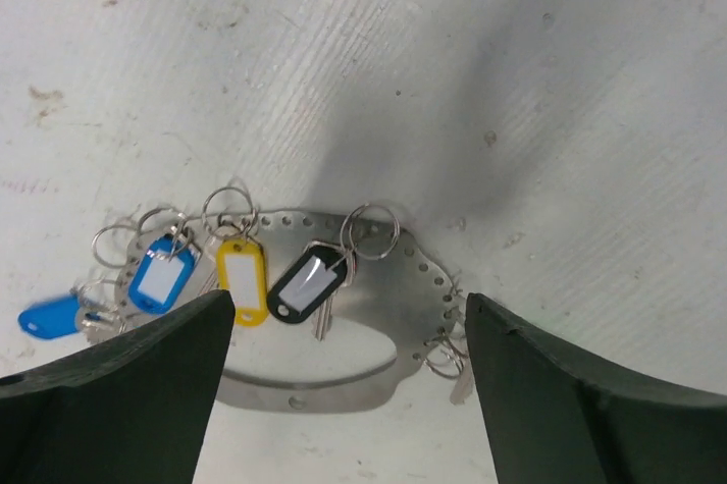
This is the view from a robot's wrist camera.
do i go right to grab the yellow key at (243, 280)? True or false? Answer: false
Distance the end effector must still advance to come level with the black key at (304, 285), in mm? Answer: Around 36 mm forward.
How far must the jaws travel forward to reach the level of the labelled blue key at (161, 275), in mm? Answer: The labelled blue key at (161, 275): 45 mm.
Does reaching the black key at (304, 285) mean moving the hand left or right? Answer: The answer is left.
